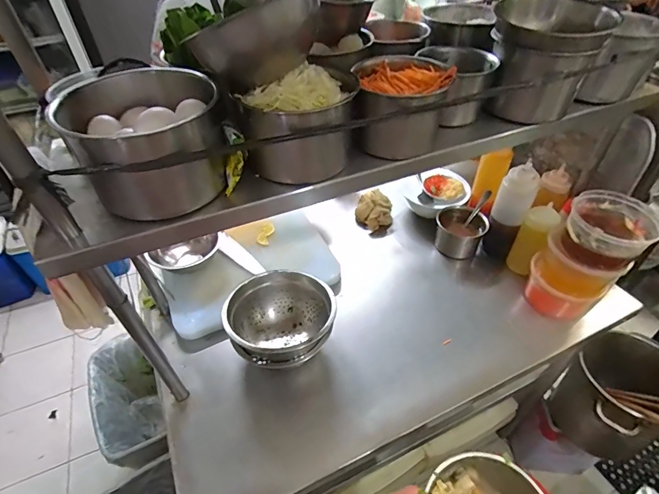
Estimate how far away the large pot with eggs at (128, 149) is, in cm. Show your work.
Endpoints: (45, 115), (221, 115)
Actual span ~ 20.7 cm
Span in the image = 221 - 45 = 176 px
Focal length ~ 380 px
Depth = focal length * actual span / span in the image = 380 * 20.7 / 176 = 44.7 cm
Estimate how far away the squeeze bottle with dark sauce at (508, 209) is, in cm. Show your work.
Endpoints: (530, 161), (490, 256)
Actual span ~ 24.7 cm
Span in the image = sqrt((530 - 490)**2 + (256 - 161)**2) = 103 px
Depth = focal length * actual span / span in the image = 380 * 24.7 / 103 = 91.1 cm
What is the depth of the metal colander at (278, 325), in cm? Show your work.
Endpoints: (220, 315), (336, 315)
Actual span ~ 23.1 cm
Span in the image = 336 - 220 = 116 px
Depth = focal length * actual span / span in the image = 380 * 23.1 / 116 = 75.7 cm
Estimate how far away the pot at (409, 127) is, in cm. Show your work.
Endpoints: (401, 55), (401, 160)
Actual span ~ 14.4 cm
Span in the image = 160 - 55 = 105 px
Depth = focal length * actual span / span in the image = 380 * 14.4 / 105 = 52.1 cm
